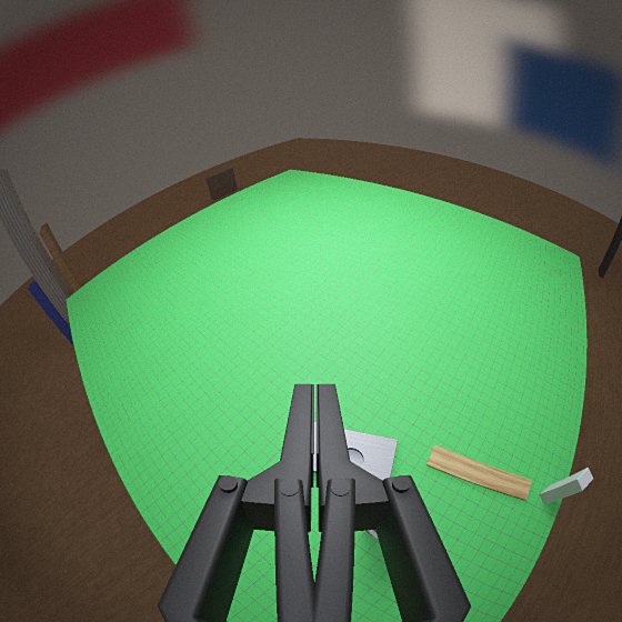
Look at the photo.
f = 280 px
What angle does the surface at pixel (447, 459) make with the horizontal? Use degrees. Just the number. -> 0
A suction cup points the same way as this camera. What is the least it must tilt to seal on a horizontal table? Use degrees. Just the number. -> 45
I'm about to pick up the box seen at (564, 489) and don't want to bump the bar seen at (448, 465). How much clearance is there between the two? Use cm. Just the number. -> 1.6
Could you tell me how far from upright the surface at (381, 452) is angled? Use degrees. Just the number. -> 90
